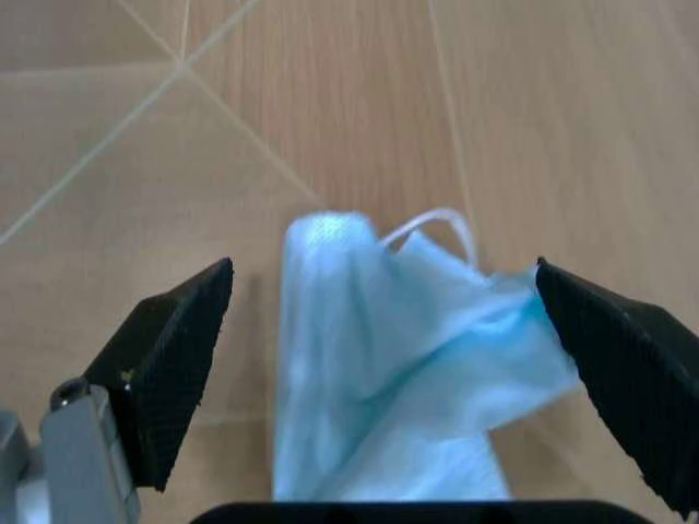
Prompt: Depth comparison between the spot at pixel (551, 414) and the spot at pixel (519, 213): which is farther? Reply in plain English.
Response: The spot at pixel (519, 213) is the farther one.

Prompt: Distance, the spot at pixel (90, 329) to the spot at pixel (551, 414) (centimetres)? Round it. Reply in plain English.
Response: I get 20 cm.

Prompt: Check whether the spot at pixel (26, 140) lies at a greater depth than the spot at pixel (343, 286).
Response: yes

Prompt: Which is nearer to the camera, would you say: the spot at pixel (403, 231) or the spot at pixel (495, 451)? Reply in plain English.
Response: Should be the spot at pixel (495, 451).

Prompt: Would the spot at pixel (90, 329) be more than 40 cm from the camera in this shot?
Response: no

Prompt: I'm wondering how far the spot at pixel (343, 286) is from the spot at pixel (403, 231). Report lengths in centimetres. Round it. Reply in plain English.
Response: 4 cm or so.

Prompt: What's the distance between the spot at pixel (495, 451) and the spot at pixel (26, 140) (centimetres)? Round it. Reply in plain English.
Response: Roughly 25 cm in a straight line.

